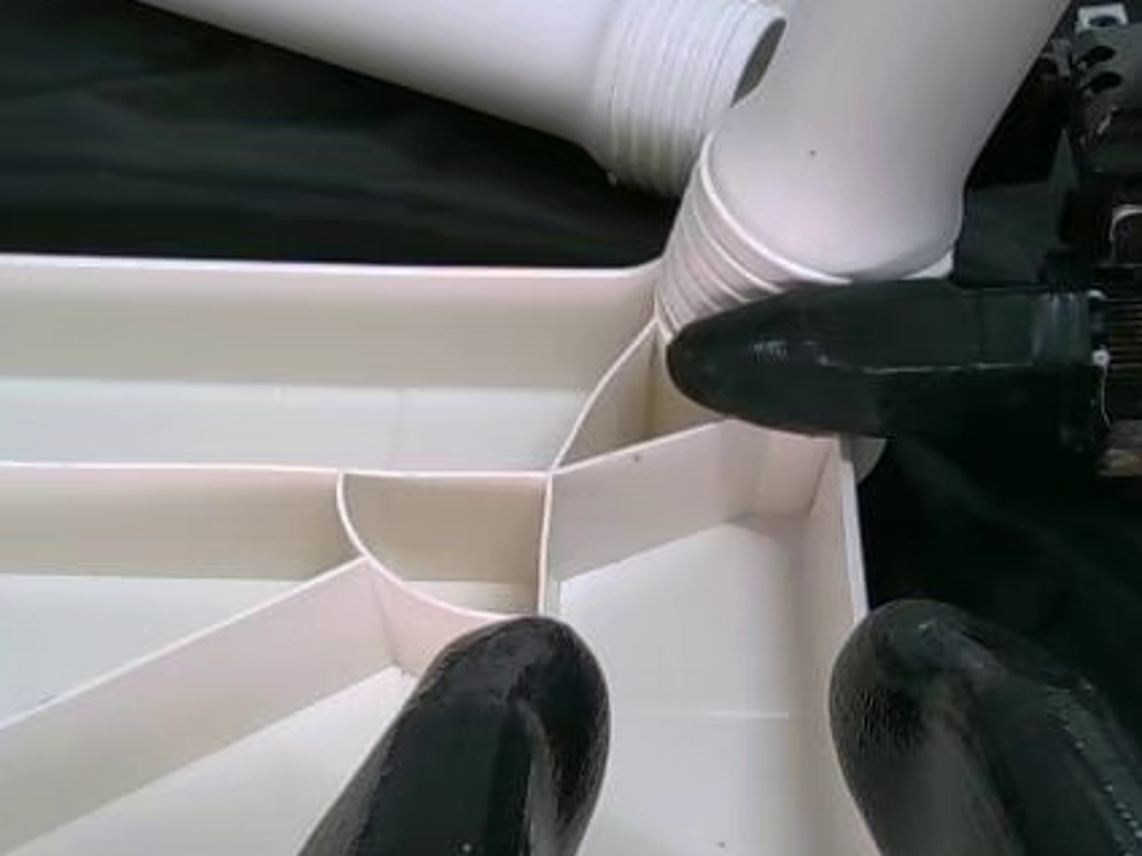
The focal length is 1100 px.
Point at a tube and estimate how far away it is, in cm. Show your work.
Pixel: (828, 179)
Opposite edges: (766, 74), (965, 174)
Size in pixels = √((965 − 766)² + (174 − 74)²) = 223 px
Actual size ≈ 3.4 cm
Depth = focal length × actual size / size in pixels = 1100 × 3.4 / 223 = 16.8 cm
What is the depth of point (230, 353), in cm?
22.7
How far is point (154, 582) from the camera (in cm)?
21.3
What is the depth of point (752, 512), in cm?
22.1
